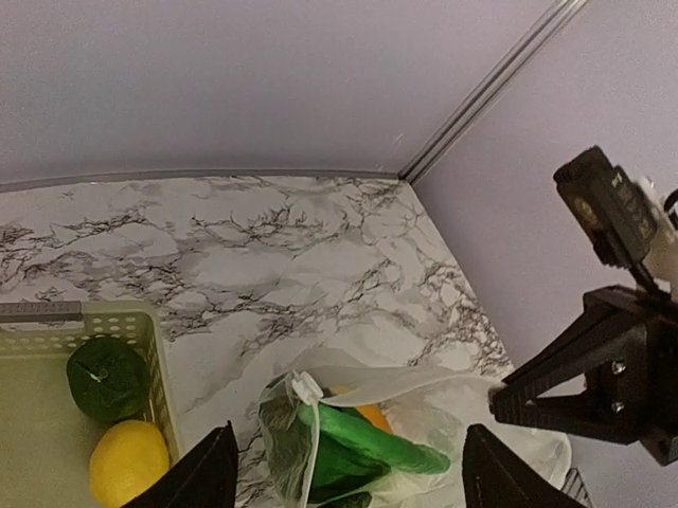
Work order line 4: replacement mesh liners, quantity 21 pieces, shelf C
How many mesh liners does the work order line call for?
It calls for 21 pieces.
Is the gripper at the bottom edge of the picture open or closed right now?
The gripper is open, with a wide gap between its two dark fingers.
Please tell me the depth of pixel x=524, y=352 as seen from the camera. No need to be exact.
about 611 millimetres
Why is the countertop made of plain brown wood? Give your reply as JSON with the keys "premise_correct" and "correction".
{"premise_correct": false, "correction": "The countertop isn't plain brown wood; it has a white marble look with dark veins."}
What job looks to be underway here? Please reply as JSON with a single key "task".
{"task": "moving produce-like items between a plastic bag and a bin"}
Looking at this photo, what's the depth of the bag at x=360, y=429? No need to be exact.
about 200 millimetres
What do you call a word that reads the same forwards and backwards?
A palindrome
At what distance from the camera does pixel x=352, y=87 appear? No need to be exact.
about 484 millimetres
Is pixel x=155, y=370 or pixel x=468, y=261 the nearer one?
pixel x=155, y=370
